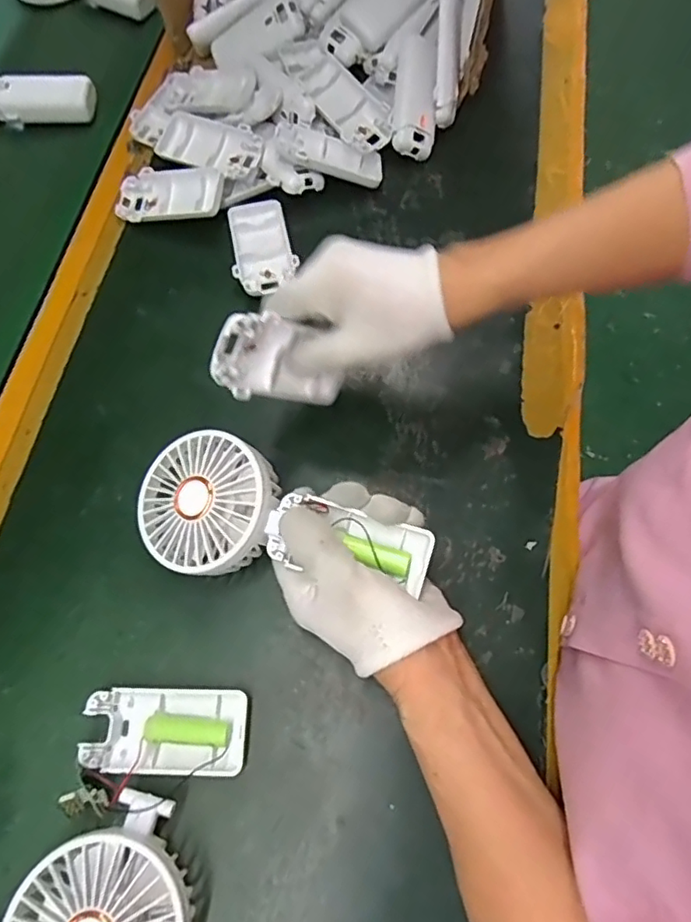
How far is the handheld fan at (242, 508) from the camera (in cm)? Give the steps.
Opposite edges: (136, 503), (433, 534)
True size ≈ 18.0 cm
Size in the image = √((433 − 136)² + (534 − 503)²) = 299 px
Focal length ≈ 580 px
Depth = focal length × true size ÷ size in the image = 580 × 18.0 ÷ 299 = 34.9 cm
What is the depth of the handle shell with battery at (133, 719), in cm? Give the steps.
Opposite edges: (77, 746), (245, 749)
True size ≈ 10.0 cm
Size in the image = √((245 − 77)² + (749 − 746)²) = 168 px
Depth = focal length × true size ÷ size in the image = 580 × 10.0 ÷ 168 = 34.5 cm
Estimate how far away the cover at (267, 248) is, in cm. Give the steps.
Opposite edges: (261, 200), (261, 297)
True size ≈ 8.1 cm
Size in the image = 297 − 200 = 97 px
Depth = focal length × true size ÷ size in the image = 580 × 8.1 ÷ 97 = 48.4 cm
